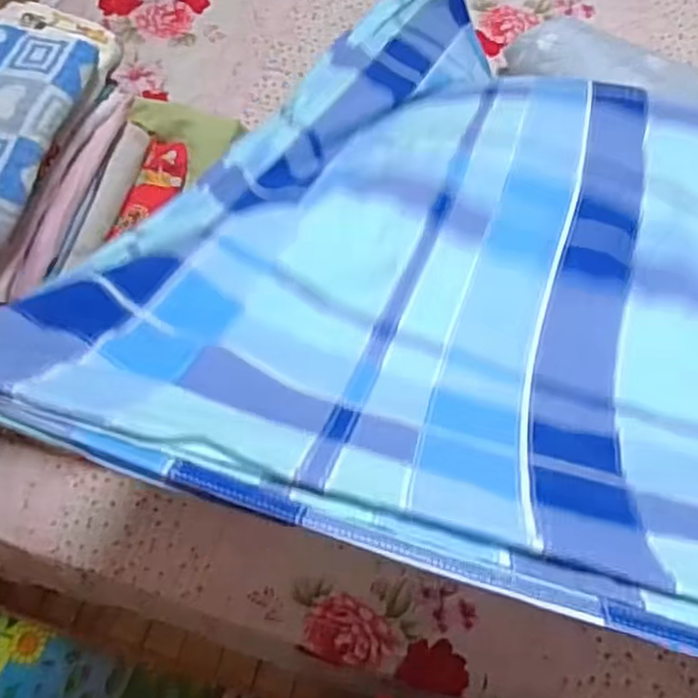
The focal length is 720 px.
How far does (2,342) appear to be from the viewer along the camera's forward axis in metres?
0.43

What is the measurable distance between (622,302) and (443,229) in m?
0.18

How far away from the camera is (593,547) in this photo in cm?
40.5

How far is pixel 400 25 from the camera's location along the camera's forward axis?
975 mm

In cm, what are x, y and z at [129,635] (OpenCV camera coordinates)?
(-40.5, 52.6, 142.6)

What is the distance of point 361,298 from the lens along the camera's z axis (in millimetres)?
592

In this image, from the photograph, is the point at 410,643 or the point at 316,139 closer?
the point at 316,139

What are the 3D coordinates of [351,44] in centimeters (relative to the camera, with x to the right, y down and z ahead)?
(0.5, -40.4, 91.1)

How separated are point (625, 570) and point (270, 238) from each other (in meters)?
0.36

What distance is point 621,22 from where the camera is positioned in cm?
133.3

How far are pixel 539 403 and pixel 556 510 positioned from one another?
0.14 meters

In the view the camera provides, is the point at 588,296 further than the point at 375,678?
No

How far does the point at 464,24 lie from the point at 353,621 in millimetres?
878

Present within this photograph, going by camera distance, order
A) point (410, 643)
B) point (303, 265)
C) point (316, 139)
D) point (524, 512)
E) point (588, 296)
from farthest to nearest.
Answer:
point (410, 643) → point (316, 139) → point (588, 296) → point (303, 265) → point (524, 512)

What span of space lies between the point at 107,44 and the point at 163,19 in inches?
28.65

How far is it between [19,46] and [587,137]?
2.053 feet

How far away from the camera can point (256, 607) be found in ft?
3.36

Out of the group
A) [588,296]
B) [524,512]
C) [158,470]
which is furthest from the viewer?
[588,296]

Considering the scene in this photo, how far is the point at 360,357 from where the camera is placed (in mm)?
547

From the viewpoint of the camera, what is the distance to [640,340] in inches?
24.49

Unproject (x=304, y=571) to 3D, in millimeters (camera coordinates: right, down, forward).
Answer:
(-55, 288, 988)

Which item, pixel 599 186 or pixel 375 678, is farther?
pixel 375 678

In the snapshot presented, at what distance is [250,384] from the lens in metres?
0.48
